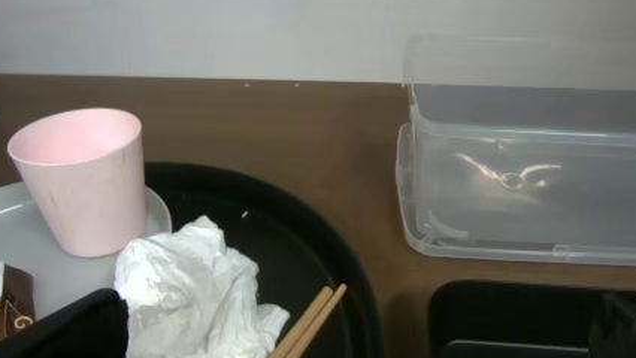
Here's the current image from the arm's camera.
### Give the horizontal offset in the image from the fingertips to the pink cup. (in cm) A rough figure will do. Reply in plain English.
17 cm left to line up with the pink cup.

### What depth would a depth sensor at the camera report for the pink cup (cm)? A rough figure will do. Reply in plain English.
The depth is 30 cm.

